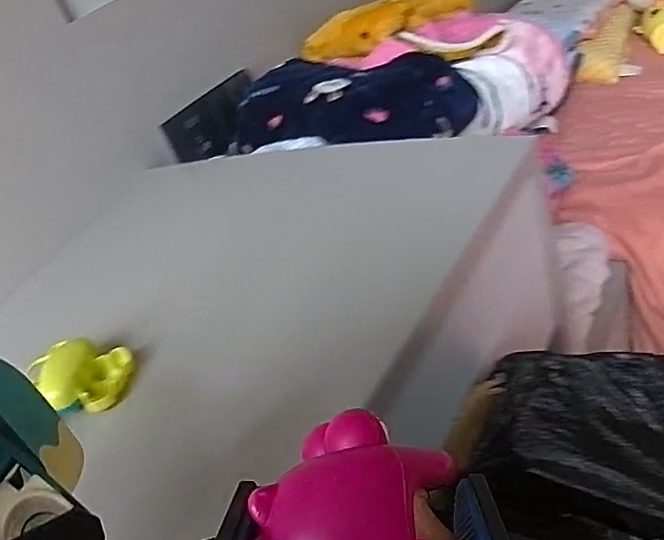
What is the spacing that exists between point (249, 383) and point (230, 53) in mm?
638

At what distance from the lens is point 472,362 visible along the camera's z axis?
34.7 cm

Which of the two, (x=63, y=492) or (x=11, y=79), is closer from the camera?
(x=63, y=492)

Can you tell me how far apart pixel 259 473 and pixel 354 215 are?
0.207 m

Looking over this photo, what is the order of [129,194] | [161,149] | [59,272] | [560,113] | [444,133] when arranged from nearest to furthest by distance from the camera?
1. [59,272]
2. [444,133]
3. [129,194]
4. [161,149]
5. [560,113]

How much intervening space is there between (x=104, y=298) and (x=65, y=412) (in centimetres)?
13.4

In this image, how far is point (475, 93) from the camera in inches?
26.08

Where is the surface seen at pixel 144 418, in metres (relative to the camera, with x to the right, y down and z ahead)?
(-0.107, 0.081, 0.310)

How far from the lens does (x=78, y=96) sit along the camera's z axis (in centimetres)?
63.1

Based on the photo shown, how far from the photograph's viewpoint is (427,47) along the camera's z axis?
792 millimetres

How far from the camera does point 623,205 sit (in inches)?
29.58

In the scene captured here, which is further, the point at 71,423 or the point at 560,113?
the point at 560,113

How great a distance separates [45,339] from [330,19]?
66.4 centimetres

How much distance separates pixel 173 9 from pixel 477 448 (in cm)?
67.4

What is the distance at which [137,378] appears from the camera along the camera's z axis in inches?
13.59

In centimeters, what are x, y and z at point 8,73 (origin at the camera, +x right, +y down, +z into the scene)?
(-36.2, -23.1, 55.8)

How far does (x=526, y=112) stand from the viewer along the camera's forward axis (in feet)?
2.845

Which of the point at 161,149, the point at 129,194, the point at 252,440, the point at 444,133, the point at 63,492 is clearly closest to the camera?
the point at 63,492

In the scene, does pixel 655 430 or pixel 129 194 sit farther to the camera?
pixel 129 194

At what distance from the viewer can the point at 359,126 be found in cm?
61.4

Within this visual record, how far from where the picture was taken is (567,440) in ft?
1.149

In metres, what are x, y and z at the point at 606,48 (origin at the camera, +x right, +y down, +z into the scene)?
(0.613, -0.527, 1.167)

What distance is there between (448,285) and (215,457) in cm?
15.3
